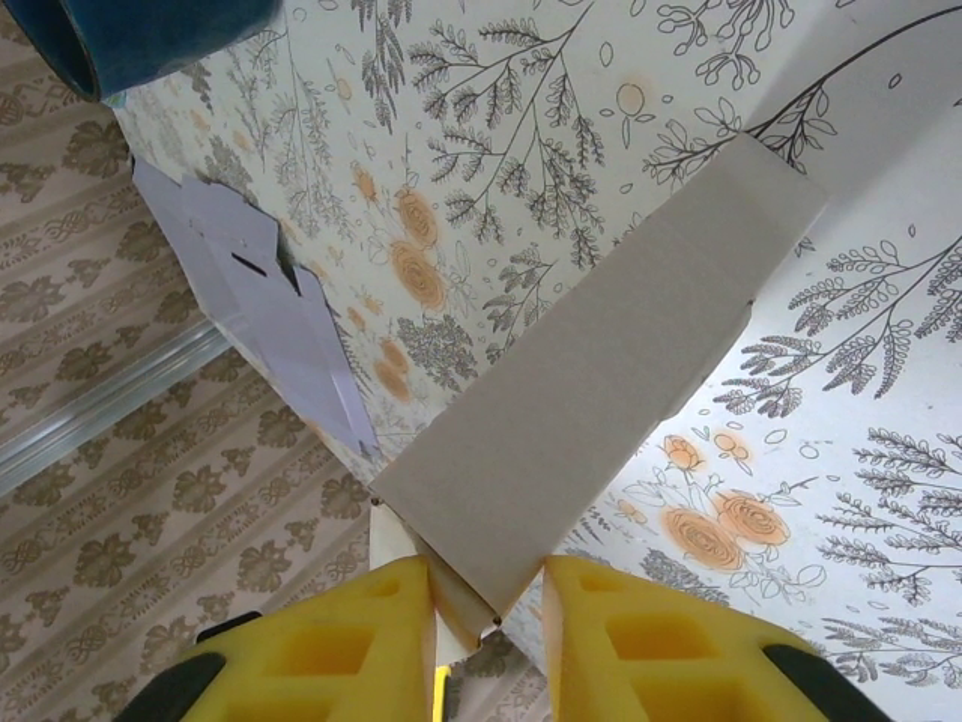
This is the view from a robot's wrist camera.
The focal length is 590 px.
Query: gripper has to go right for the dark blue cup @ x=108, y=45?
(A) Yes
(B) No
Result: B
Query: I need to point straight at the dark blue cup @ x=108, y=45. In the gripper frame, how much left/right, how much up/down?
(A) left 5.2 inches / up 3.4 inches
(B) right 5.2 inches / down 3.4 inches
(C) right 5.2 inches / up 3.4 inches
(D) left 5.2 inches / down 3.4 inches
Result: A
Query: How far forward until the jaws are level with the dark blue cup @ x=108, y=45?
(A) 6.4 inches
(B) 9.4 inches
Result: A
